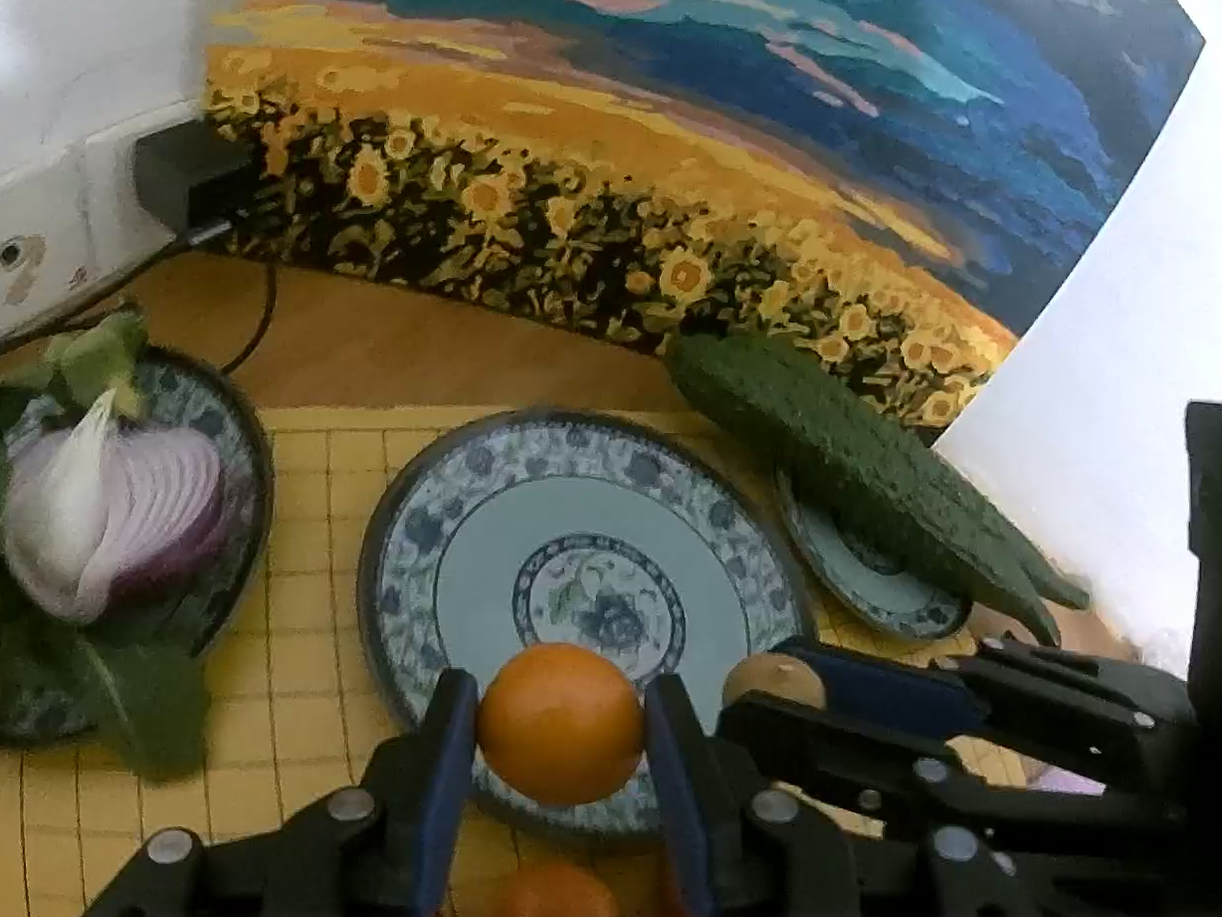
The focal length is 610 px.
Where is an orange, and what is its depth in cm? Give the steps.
Position in the image: (560, 726)
Endpoints: (487, 688), (638, 763)
Size in pixels = √((638 − 487)² + (763 − 688)²) = 169 px
True size ≈ 3.3 cm
Depth = focal length × true size ÷ size in pixels = 610 × 3.3 ÷ 169 = 11.9 cm
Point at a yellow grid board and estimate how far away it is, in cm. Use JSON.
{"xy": [301, 717], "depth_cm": 17.5}
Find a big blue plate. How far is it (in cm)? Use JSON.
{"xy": [538, 524], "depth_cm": 23.6}
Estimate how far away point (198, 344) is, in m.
0.25
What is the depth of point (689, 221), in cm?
27.0
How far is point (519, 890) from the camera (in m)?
0.14
